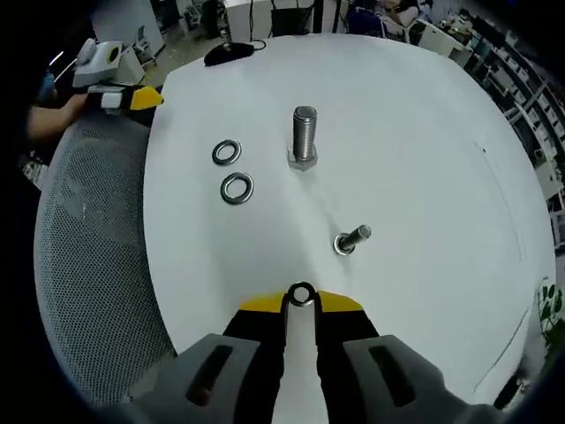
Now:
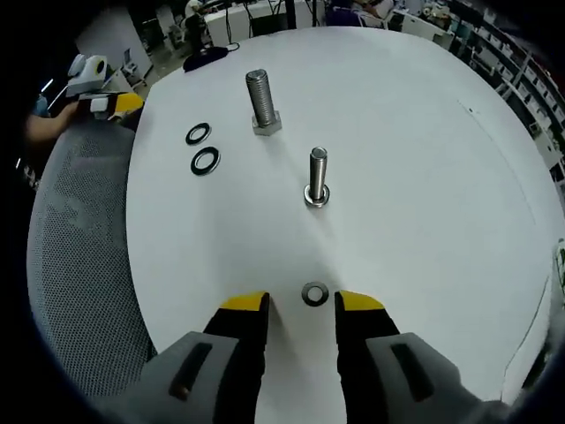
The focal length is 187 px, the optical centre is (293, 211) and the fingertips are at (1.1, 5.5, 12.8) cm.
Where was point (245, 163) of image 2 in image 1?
[280, 198]
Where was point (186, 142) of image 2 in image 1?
[213, 160]
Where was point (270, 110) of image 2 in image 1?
[309, 148]
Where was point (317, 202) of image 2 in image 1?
[344, 252]
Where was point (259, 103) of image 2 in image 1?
[301, 141]
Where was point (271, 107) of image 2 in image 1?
[311, 145]
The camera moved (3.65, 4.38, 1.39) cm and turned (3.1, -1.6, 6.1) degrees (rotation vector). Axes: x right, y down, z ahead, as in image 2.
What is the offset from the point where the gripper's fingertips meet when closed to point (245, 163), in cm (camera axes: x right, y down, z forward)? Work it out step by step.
Match in image 1: (280, 198)
Lens distortion: small
Corrected for the turn = (280, 198) rotated by (-3.1, 1.6, -6.1) degrees = (284, 209)
Disparity in y = 209 - 163 = 46 px
Pixels from centre = 209 - 211 = -2 px
Depth = (focal length * move down - pixels from centre * move ahead) / disparity = (187 * 4.38 - (-2) * 1.39) / 46 = (819.06 - (-2.78)) / 46 = 821.84 / 46 = 17.9 cm
Right of the camera ≈ -4.8 cm
Down from the camera ≈ -4.8 cm
From the fingertips = (right, down, depth) - fingertips = (-4.8, -4.8, 17.9) - (1.1, 5.5, 12.8) = (-5.9, -10.3, 5.1) cm
Is that point where the fingertips would close? no
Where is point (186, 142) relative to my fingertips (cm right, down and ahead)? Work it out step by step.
Match in image 1: (213, 160)
Lens distortion: too large to triangulate
Depth ≈ 19.0 cm
Right of the camera ≈ -13.1 cm
Down from the camera ≈ -8.4 cm
From the fingertips = (right, down, depth) - fingertips = (-13.1, -8.4, 19.0) - (1.1, 5.5, 12.8) = (-14.2, -13.9, 6.2) cm
Is that point where the fingertips would close? no
